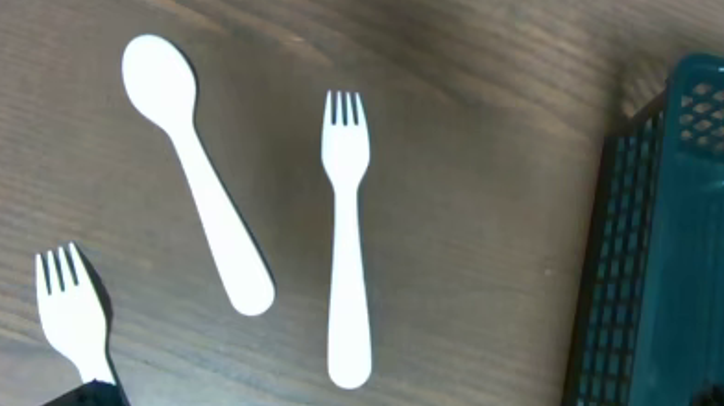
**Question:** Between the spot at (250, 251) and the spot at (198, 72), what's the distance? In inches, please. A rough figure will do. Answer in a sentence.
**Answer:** In the real scene, the spot at (250, 251) and the spot at (198, 72) are separated by 4 inches, point to point.

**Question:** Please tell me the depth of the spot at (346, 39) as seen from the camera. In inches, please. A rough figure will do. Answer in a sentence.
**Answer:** The spot at (346, 39) sits 14 inches from the camera.

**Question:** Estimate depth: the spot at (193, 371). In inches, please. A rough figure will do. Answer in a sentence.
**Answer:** The estimated depth of the spot at (193, 371) from the camera is 12 inches.

